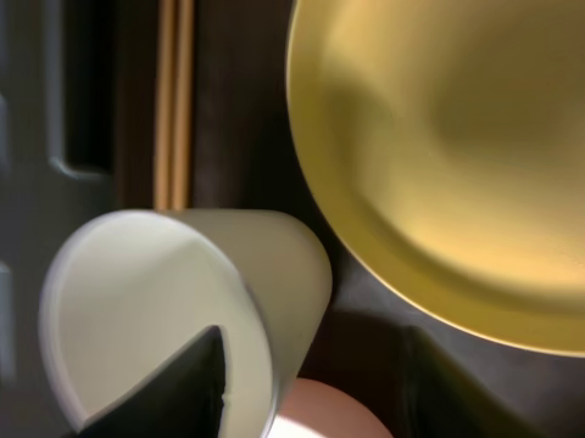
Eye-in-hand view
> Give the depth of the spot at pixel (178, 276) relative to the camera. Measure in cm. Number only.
15.0
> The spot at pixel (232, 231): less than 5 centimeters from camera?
no
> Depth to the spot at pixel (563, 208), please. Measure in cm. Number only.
13.5
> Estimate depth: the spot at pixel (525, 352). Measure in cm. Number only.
14.8
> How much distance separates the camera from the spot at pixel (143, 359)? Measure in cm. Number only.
14.2
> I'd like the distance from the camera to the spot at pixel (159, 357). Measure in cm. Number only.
14.6
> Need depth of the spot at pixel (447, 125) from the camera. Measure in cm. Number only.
14.6
